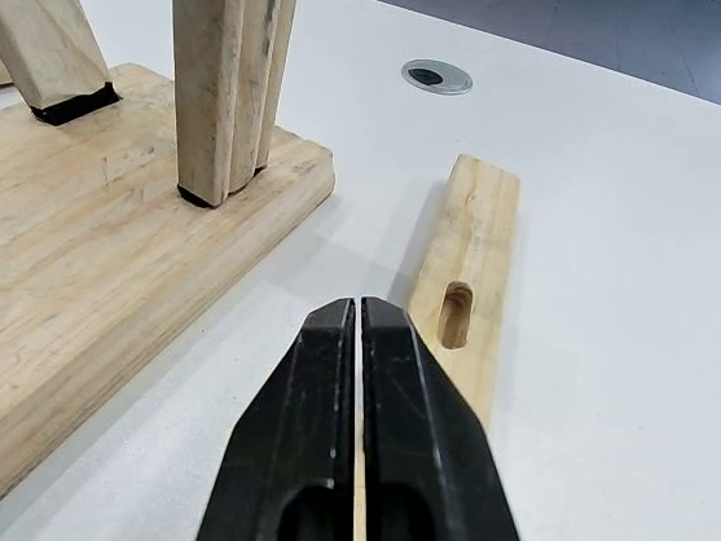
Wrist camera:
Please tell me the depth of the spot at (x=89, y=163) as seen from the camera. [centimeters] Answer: approx. 17.0 cm
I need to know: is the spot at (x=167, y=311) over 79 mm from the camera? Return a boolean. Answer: true
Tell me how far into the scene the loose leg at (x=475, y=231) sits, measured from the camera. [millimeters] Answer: approx. 177 mm
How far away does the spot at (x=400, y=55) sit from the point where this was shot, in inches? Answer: approx. 13.5 in
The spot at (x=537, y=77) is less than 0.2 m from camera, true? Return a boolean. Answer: false
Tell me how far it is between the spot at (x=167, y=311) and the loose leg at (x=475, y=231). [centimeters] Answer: approx. 13.0 cm
